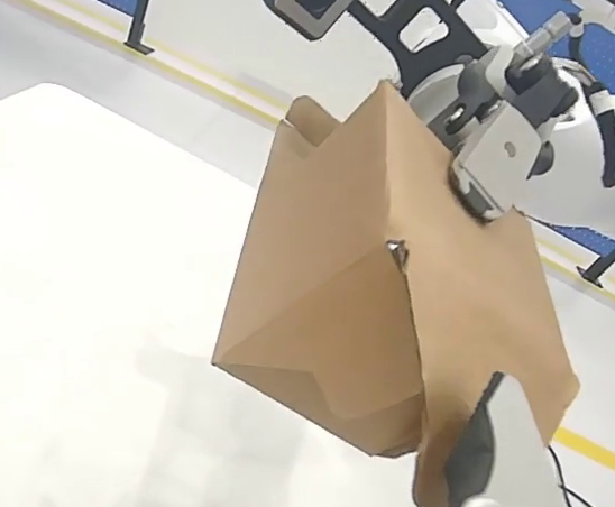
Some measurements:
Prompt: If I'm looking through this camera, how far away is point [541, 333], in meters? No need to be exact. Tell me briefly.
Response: The estimated depth of point [541, 333] from the camera is 0.17 m.

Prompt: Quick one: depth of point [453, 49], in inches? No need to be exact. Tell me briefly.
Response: Measured from the camera, point [453, 49] is 12 in away.

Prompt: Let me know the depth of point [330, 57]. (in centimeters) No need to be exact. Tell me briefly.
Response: Looking through the camera, point [330, 57] is about 307 cm away.

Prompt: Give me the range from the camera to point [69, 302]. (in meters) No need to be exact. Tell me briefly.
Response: Point [69, 302] has a depth from the camera of 0.40 m.

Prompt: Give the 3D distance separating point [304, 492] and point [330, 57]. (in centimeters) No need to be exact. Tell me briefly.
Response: The vector from point [304, 492] to point [330, 57] has a length of 295 cm.

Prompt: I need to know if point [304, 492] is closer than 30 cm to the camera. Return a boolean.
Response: False

